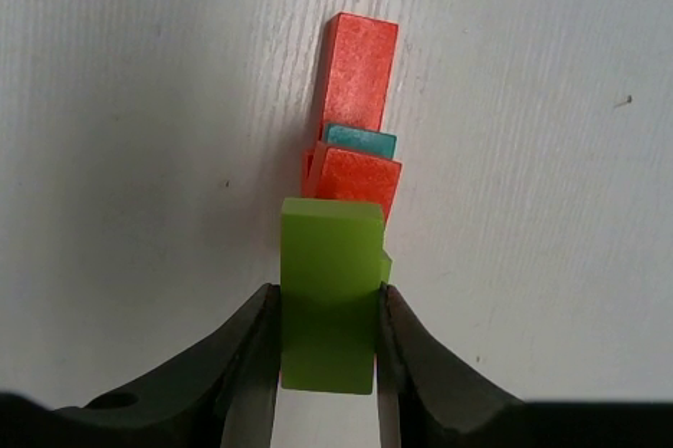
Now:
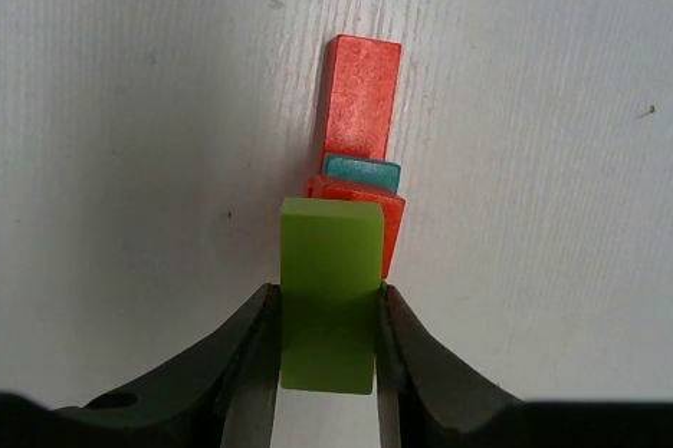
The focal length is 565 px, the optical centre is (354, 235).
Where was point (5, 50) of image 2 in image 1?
[13, 14]
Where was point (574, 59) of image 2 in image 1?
[558, 48]
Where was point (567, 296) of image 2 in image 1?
[545, 274]
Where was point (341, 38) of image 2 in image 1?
[342, 15]
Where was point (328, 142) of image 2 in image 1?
[326, 115]
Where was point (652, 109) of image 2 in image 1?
[629, 99]
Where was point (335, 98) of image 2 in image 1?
[334, 73]
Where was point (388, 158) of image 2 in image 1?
[383, 131]
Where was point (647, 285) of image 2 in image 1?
[621, 266]
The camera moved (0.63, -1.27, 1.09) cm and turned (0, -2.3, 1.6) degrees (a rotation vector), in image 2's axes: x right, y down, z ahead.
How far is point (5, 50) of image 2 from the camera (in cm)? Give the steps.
In image 1: (13, 14)
Lens distortion: small
Corrected for the turn = (13, 14) rotated by (0, 2.3, -1.6) degrees = (37, 28)
Parallax in x = 37 - 5 = 32 px
Pixels from centre = 37 - 354 = -317 px
Depth = (focal length * move right - pixels from centre * move ahead) / parallax = (565 * 0.63 - (-317) * 1.09) / 32 = (355.95 - (-345.53)) / 32 = 701.48 / 32 = 21.9 cm
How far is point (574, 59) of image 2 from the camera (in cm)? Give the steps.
In image 1: (558, 48)
Lens distortion: small
Corrected for the turn = (558, 48) rotated by (0, 2.3, -1.6) degrees = (579, 39)
Parallax in y = 39 - 59 = -20 px
Pixels from centre = 39 - 235 = -196 px
Depth = (focal length * move down - pixels from centre * move ahead) / parallax = (565 * (-1.27) - (-196) * 1.09) / (-20) = (-717.55 - (-213.64)) / (-20) = -503.91 / (-20) = 25.2 cm
